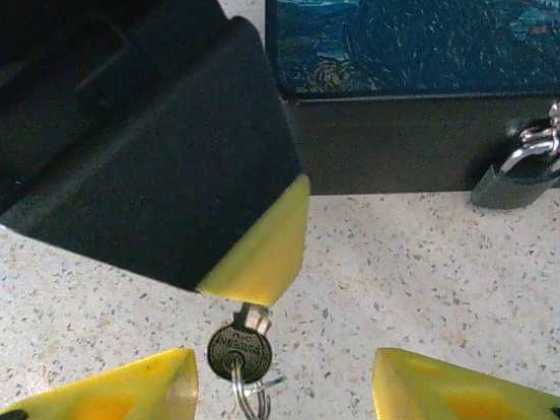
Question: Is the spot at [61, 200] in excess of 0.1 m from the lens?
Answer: no

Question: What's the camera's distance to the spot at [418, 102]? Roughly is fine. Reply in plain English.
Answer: I'd say 0.15 m.

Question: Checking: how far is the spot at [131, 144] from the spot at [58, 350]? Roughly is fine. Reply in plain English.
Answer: Roughly 0.18 m in a straight line.

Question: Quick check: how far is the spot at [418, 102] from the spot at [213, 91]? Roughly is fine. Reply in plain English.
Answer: Estimated: 0.10 m.

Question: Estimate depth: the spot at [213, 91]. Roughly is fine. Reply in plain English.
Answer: 0.08 m or so.

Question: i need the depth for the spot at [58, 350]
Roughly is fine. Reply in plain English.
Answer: Estimated at 0.20 m.

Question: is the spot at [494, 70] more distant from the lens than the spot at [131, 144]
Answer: yes

